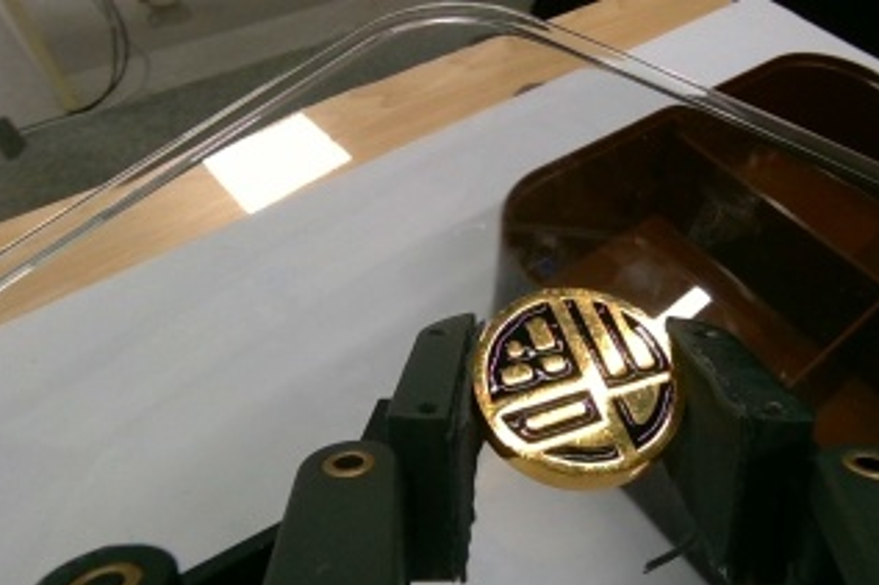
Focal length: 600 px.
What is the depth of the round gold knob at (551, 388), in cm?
8.3
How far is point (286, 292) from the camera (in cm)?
27.9
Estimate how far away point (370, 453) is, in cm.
7.0
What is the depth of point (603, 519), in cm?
23.5
